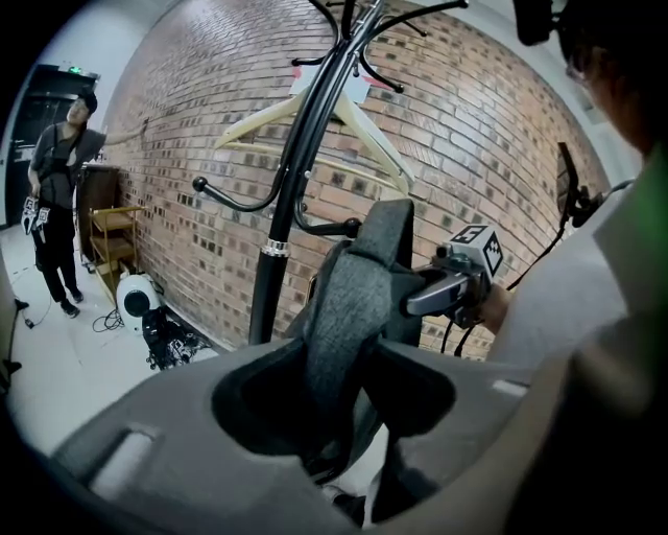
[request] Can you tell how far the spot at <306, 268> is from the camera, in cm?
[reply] 60.1 cm.
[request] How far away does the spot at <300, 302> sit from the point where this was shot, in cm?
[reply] 64.9 cm.
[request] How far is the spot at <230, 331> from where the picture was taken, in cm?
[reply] 78.7 cm.
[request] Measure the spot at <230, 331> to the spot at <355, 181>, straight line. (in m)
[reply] 1.001 m.
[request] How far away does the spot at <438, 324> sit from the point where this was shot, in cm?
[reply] 59.0 cm.
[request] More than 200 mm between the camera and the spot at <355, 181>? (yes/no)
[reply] Yes.
